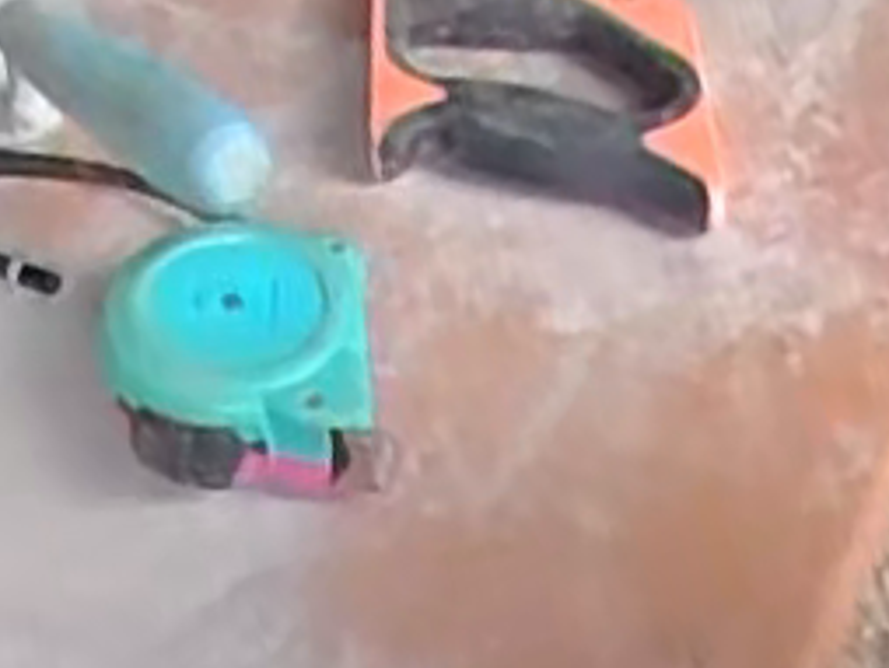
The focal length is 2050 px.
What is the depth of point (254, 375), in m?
0.556
